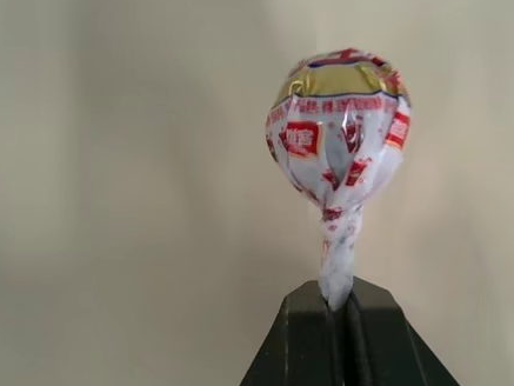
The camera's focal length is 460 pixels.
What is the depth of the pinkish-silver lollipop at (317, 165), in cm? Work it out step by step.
Physical span ≈ 2.1 cm
Edge pixels: (268, 145), (376, 190)
Apparent span = √((376 − 268)² + (190 − 145)²) = 117 px
Distance from the camera = focal length × physical span ÷ apparent span = 460 × 2.1 ÷ 117 = 8.3 cm
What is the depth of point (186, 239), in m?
0.103
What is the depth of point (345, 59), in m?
0.081
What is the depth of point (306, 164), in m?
0.081
